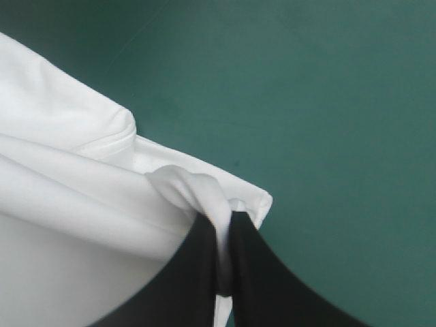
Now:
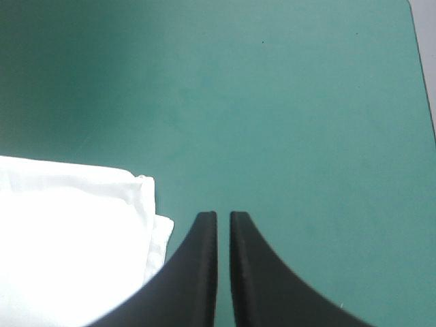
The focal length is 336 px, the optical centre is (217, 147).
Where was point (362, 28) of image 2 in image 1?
out of view
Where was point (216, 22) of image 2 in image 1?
out of view
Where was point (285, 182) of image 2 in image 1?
out of view
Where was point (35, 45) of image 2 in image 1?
out of view
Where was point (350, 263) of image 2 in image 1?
out of view
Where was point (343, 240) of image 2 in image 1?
out of view
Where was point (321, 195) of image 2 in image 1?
out of view
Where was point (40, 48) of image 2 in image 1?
out of view
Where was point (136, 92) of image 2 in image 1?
out of view
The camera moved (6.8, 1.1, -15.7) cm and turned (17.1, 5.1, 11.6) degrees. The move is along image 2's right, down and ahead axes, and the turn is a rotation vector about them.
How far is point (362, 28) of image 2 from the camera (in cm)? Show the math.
Match in image 1: out of view, so can't triangulate
Depth by eye ≈ 50.6 cm
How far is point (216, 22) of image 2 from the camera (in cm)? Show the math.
Match in image 1: out of view, so can't triangulate
Depth by eye ≈ 48.5 cm
